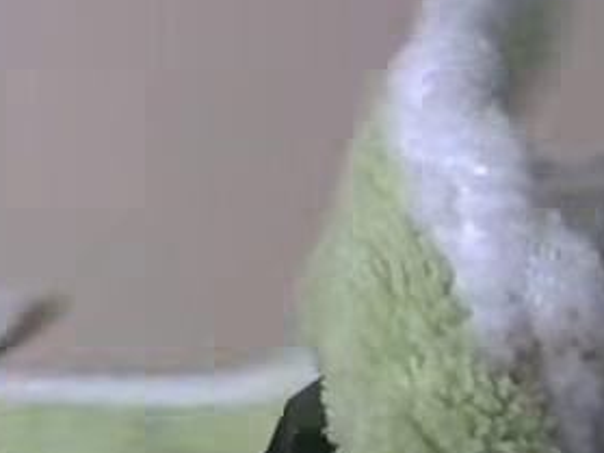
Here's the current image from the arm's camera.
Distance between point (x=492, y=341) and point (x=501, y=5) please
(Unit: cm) Somewhere around 4 cm.
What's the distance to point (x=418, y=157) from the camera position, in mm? The depth is 76 mm.
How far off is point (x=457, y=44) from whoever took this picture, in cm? Around 9 cm.
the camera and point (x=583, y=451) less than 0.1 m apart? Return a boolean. true
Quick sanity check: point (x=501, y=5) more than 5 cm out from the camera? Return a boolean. true
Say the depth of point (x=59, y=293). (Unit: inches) Looks like 9 in.
